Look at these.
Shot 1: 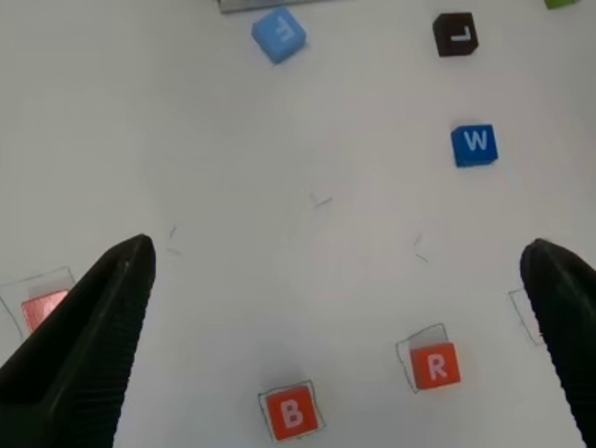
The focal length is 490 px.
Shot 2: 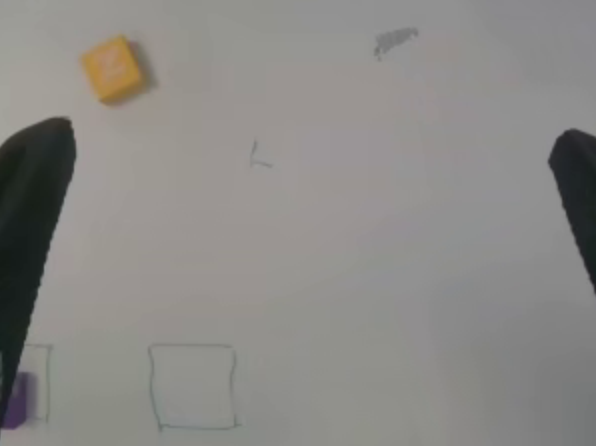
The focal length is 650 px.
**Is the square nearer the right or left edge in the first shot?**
right

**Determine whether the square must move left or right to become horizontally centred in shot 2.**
right

